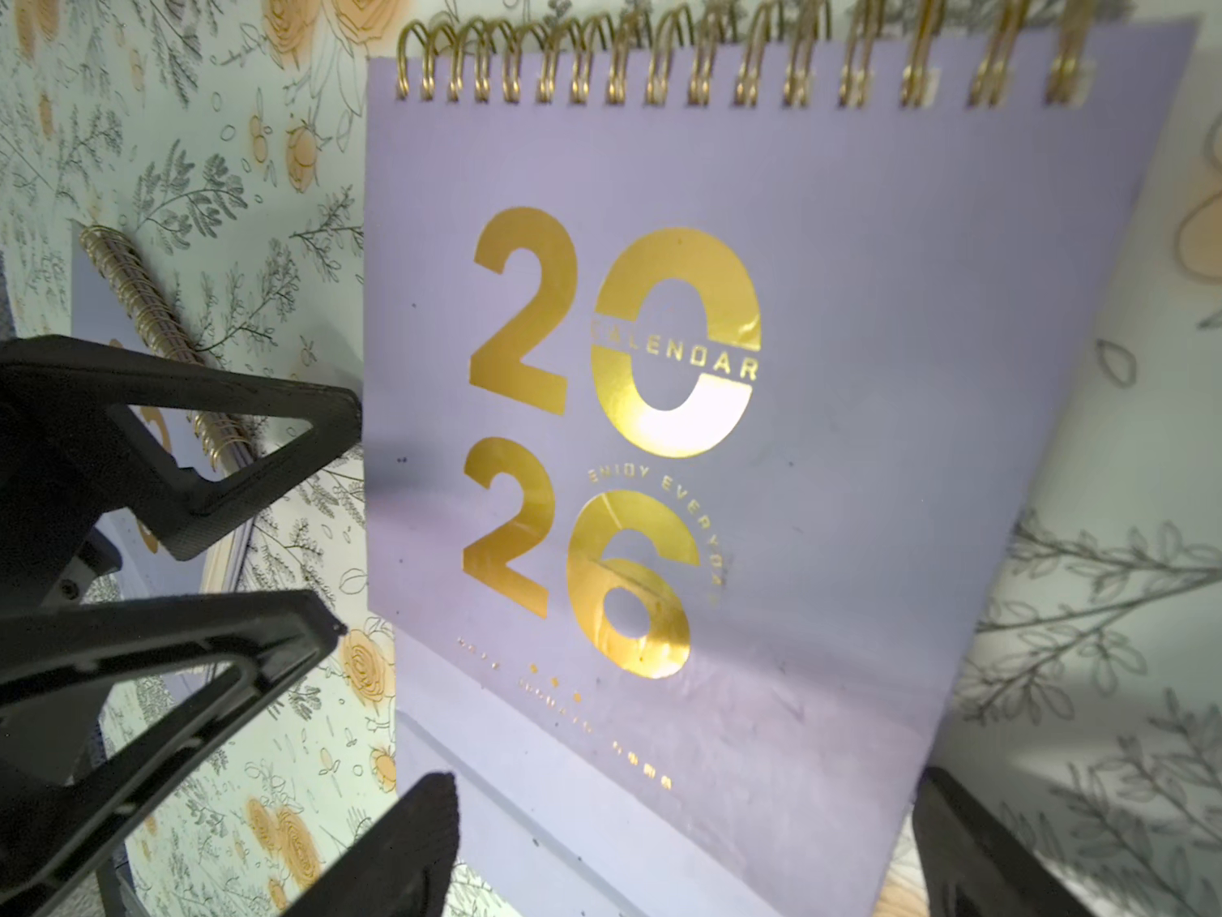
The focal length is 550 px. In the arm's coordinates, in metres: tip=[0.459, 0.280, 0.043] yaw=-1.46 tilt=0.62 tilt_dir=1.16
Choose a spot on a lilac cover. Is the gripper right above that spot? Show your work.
Lilac cover: pixel (925, 234)
Going straight down, the gripper lands at: (733, 737)
Gap right in the image: about 0.031 m
Gap up in the image: about 0.087 m
Image right, in the arm's axes = (cos(yaw), sin(yaw)) = (cos(-1.46), sin(-1.46)) = (0.111, -0.994)
Image up, in the arm's axes = (-sin(yaw), cos(yaw)) = (0.994, 0.111)
Move = gap right * image right + gap up * image up = 0.031 * (0.111, -0.994) + 0.087 * (0.994, 0.111) = (0.090, -0.021) m
Goal = tip + move = (0.459, 0.280) + (0.090, -0.021) = (0.549, 0.259) m
Distance to move = sqrt(0.090^2 + (-0.021)^2) = 0.092 m
Lined up (within 0.02 m)? 0.092 >= 0.02, so no
